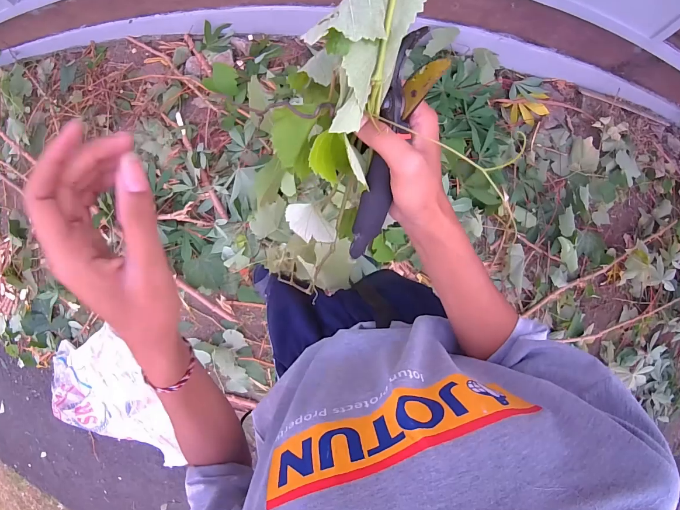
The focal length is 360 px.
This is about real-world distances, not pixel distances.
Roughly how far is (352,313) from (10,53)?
2373mm

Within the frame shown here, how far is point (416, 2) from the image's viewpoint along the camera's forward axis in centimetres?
19.1

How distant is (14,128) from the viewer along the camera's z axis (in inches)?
49.86

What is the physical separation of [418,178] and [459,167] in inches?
44.40

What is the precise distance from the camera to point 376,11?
186 millimetres

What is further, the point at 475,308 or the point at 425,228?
the point at 475,308

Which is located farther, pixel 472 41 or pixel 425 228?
pixel 472 41

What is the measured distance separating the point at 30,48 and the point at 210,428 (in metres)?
2.258

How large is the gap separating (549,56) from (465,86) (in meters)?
0.430

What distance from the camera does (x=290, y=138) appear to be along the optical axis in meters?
0.275

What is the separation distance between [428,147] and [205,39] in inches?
57.99

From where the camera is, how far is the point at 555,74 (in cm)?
126.6

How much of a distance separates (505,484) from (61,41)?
2.202 m

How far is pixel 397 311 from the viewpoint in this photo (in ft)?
1.542

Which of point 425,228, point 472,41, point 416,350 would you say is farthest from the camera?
point 472,41

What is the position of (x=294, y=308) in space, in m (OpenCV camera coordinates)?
(-0.083, 0.097, 0.646)

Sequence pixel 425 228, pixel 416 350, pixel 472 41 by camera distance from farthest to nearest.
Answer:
pixel 472 41 > pixel 416 350 > pixel 425 228

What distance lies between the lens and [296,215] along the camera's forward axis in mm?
355

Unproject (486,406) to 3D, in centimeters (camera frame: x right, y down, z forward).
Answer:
(11.2, 11.7, 24.0)

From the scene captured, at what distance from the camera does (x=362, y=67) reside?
21.4 cm

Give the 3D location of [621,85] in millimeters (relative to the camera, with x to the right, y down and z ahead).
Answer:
(1330, -740, 1138)

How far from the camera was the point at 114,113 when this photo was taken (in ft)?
4.449

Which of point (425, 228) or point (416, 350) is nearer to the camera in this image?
point (425, 228)
